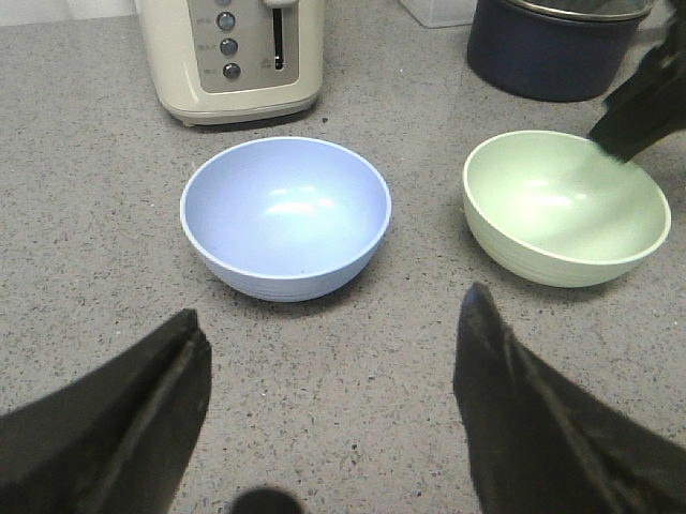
Tell me which of the point at <573, 456> and the point at <112, 293> is more distant from the lens.
point at <112, 293>
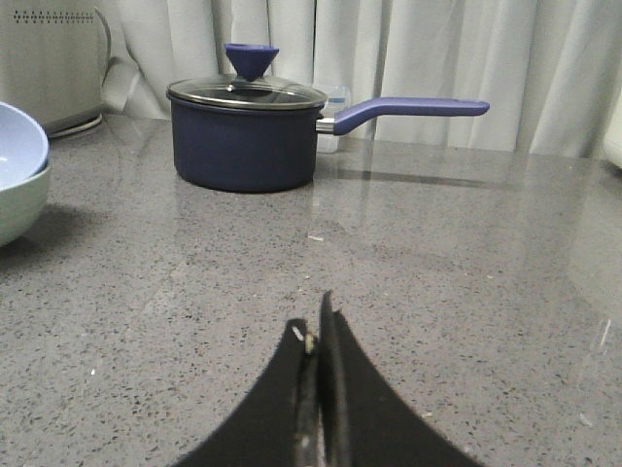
Tell me which of the point at <300, 194> and the point at <532, 25> is more distant from the lens.
point at <532, 25>
